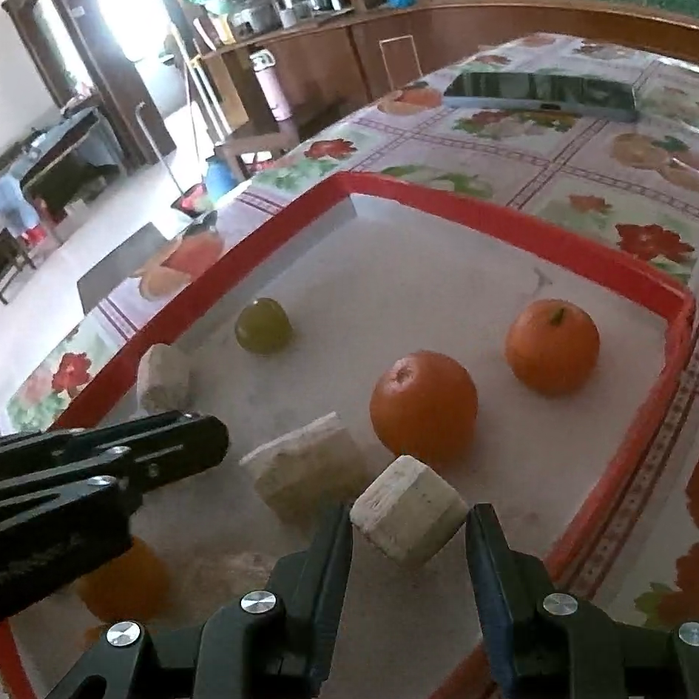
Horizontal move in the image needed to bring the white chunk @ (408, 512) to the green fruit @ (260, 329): left.
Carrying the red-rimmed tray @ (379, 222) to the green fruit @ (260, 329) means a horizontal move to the left in the frame.
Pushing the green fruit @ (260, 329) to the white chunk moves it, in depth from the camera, closer
